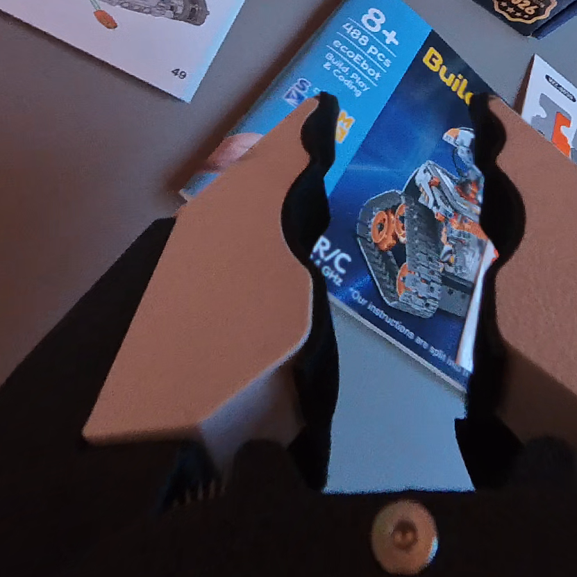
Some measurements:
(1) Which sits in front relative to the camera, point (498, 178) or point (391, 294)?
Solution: Point (498, 178)
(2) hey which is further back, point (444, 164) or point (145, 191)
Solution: Point (444, 164)
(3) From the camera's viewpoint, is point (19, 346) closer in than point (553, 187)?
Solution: No
